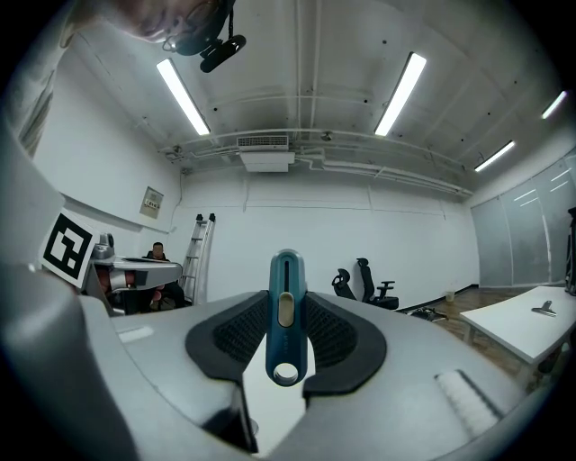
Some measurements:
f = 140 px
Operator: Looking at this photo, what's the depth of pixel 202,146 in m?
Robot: approx. 8.40 metres
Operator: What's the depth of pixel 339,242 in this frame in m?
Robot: approx. 8.79 metres
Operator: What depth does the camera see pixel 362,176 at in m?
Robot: approx. 9.96 metres
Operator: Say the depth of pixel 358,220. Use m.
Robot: approx. 9.10 metres
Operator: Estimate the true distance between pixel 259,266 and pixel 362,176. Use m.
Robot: approx. 10.38 metres
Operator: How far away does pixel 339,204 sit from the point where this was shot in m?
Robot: approx. 9.44 metres
